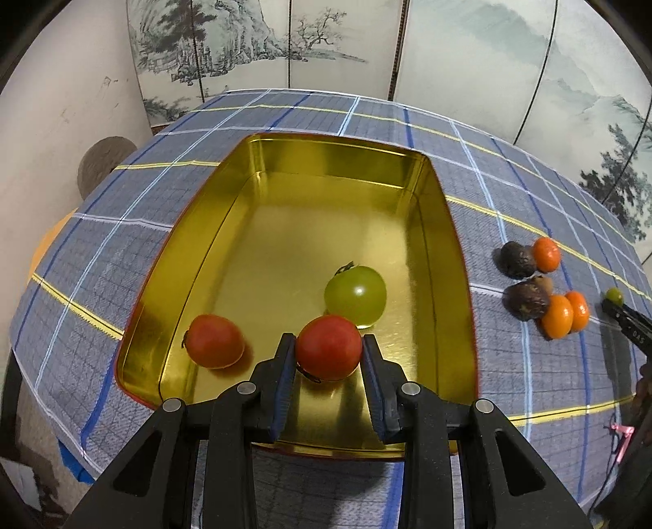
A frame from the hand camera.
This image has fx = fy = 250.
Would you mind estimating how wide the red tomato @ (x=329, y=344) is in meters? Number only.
0.029
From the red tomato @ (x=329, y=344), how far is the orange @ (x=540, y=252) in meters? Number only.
0.240
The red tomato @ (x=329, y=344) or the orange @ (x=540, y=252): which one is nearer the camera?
red tomato
